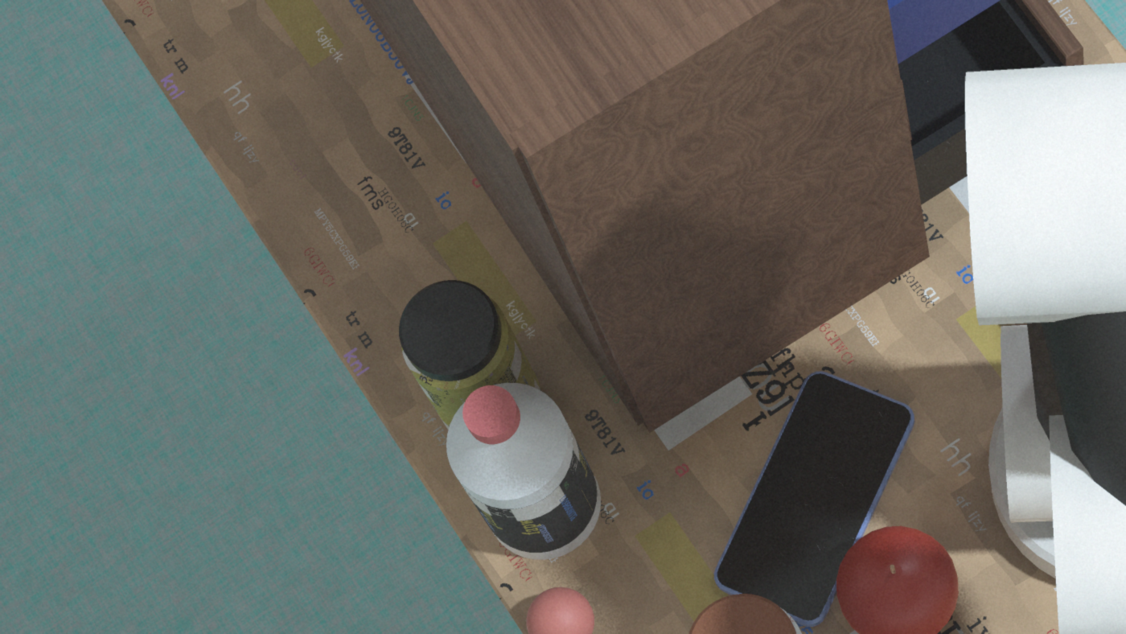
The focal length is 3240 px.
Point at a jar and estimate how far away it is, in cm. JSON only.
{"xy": [459, 344], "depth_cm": 183.6}
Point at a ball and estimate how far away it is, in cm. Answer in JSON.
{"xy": [560, 613], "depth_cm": 187.3}
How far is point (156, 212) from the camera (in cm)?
304.0
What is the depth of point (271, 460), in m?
2.93
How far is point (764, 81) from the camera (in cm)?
162.6
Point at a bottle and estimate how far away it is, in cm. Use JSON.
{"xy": [523, 470], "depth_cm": 180.4}
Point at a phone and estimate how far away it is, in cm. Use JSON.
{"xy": [815, 496], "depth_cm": 190.5}
